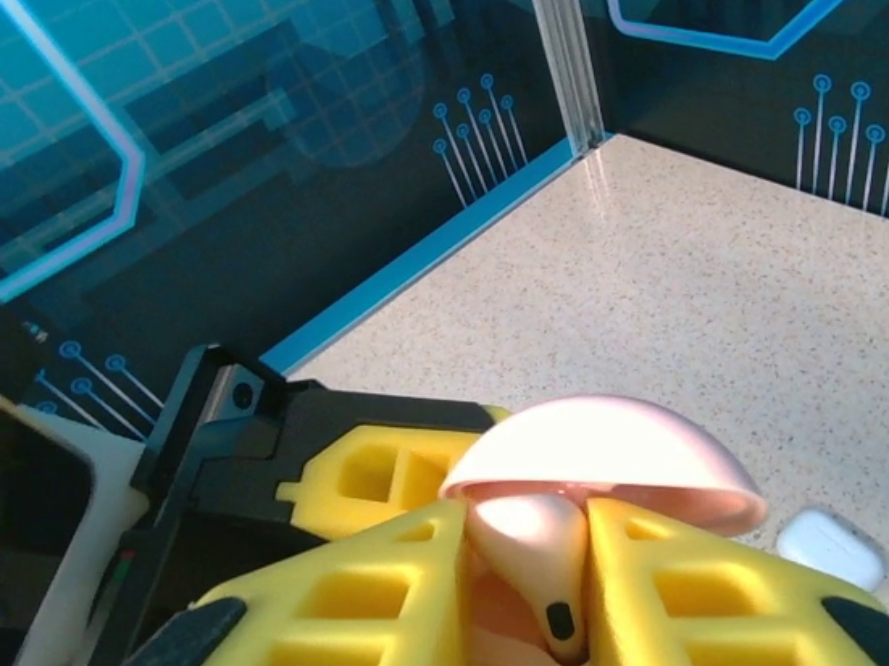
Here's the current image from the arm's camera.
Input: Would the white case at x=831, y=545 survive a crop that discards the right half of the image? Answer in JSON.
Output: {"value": "no"}
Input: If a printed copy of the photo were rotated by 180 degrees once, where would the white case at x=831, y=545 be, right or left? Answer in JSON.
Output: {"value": "left"}
